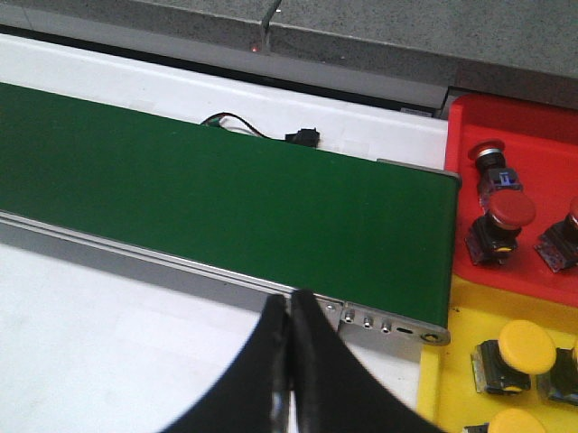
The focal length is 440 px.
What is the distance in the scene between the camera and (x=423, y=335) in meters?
0.334

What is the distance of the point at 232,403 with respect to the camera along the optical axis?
0.221 feet

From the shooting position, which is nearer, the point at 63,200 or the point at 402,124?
the point at 63,200

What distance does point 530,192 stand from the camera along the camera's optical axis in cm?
48.3

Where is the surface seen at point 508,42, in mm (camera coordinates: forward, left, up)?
(492, -243, 179)

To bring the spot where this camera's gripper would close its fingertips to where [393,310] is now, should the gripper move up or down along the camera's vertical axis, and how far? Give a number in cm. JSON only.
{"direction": "down", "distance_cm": 4.7}

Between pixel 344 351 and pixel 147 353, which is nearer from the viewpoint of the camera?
pixel 344 351

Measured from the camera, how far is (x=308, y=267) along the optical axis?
35.7 centimetres

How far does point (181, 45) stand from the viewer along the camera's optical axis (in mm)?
595

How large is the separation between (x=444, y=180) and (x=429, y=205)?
33 millimetres

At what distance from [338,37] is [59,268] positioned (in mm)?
382

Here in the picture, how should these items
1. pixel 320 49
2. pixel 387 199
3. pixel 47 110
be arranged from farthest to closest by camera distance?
pixel 320 49, pixel 47 110, pixel 387 199

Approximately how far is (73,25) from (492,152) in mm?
570

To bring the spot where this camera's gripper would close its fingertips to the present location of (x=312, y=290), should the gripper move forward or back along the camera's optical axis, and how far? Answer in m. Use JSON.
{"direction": "forward", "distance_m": 0.229}

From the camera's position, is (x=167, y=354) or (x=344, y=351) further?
(x=167, y=354)

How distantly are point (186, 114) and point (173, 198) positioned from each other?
0.201 metres

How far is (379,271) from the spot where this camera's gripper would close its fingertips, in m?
0.249

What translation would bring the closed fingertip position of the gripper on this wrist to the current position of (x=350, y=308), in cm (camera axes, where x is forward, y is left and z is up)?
(22.3, -4.6, -4.7)

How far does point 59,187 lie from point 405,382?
0.348 meters

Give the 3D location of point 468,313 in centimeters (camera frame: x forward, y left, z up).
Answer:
(40.4, -16.4, -9.7)

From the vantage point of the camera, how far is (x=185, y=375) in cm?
37.6

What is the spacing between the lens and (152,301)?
0.416m

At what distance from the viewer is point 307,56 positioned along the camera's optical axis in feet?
1.761

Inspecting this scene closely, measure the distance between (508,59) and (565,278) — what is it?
232mm

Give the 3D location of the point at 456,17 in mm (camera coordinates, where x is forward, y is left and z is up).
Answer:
(522, -198, 219)

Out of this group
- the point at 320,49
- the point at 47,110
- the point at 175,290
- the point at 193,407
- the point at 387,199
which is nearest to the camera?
the point at 193,407

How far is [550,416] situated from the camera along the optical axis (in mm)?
354
